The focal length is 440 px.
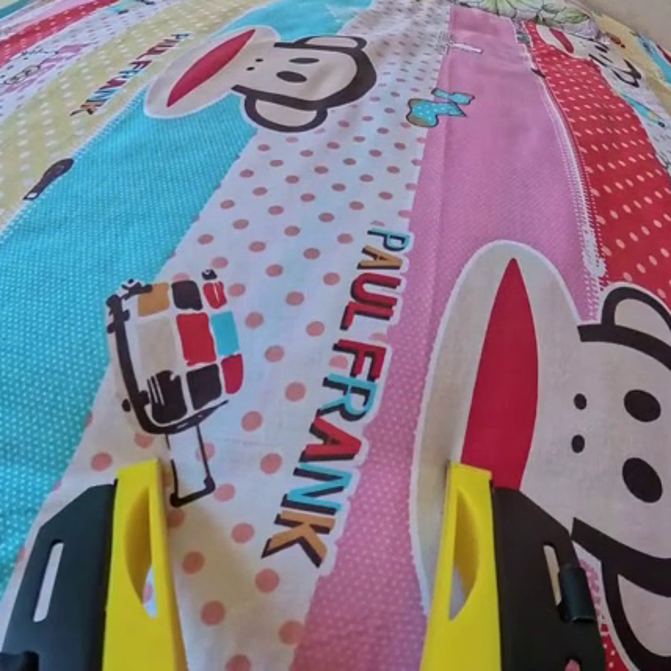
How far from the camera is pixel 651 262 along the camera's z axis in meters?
0.343

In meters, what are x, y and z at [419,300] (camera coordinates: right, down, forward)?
(0.053, -0.024, 0.287)

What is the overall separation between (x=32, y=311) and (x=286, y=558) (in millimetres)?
231

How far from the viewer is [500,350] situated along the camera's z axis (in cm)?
26.6

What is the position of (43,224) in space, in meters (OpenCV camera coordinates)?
(-0.224, -0.102, 0.309)

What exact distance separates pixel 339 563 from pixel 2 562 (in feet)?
0.565

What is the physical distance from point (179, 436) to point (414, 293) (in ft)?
0.557

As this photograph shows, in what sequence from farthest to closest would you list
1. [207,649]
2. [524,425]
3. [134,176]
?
[134,176], [524,425], [207,649]

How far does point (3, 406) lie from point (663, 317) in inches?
18.22

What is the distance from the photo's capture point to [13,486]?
0.186 m

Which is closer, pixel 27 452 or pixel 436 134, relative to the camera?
pixel 27 452

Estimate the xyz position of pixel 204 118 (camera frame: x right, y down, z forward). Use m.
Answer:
(-0.119, -0.217, 0.409)

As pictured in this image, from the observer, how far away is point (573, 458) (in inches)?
8.87

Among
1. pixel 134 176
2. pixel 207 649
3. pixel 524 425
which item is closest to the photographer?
pixel 207 649

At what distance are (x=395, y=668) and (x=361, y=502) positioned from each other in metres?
0.081

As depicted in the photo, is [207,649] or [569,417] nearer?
[207,649]

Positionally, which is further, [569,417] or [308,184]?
[308,184]

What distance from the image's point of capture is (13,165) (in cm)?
36.2

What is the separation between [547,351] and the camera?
26.8cm

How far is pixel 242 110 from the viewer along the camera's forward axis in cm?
42.0

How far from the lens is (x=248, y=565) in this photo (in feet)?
0.587

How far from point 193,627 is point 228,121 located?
41.8 cm

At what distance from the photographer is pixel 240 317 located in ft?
0.879
